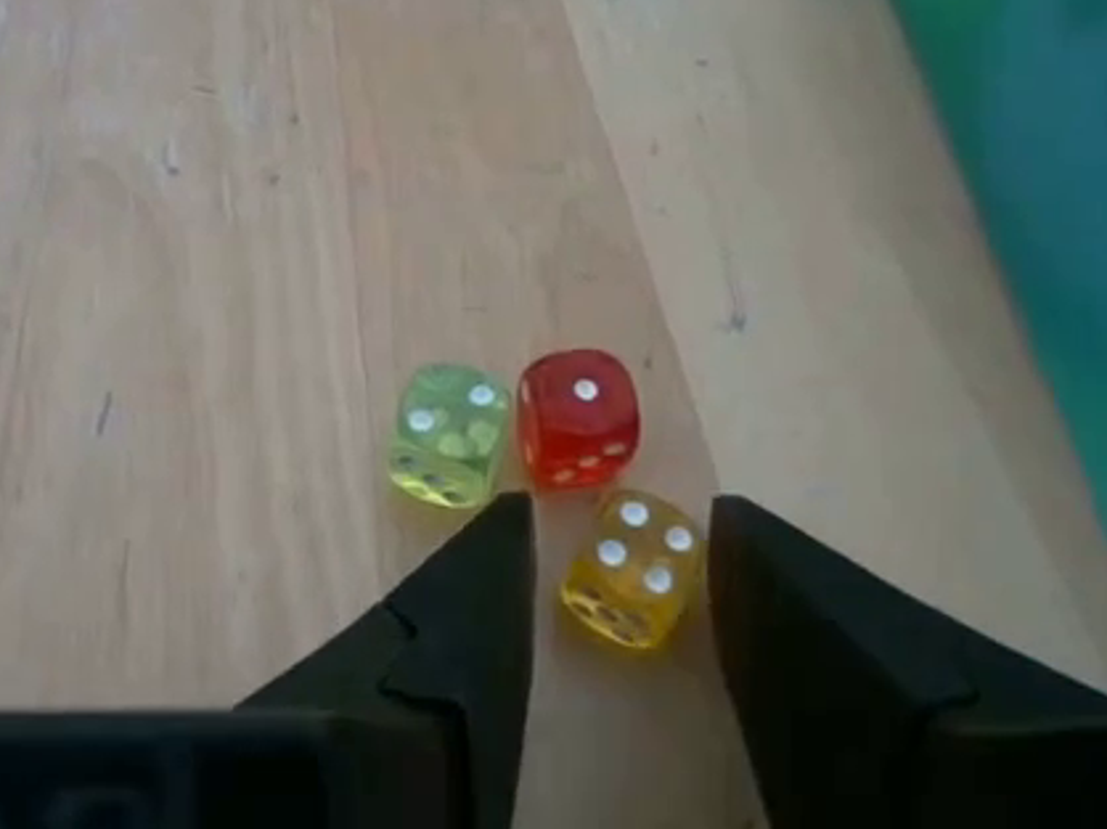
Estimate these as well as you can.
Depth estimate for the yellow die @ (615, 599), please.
100mm.
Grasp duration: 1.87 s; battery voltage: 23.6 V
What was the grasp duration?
1.87 s
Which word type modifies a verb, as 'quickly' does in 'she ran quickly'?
An adverb
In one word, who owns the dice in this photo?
Unknown; the photo can't show who owns them.
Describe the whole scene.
Three translucent dice, one green, one red and one amber, sit close together on a pale wooden surface. Two black gripper fingers reach in from the bottom, on either side of the amber die. A blurry blue-green area fills the upper right corner.
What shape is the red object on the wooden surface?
A cube with rounded corners
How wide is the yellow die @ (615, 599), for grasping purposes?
14mm.
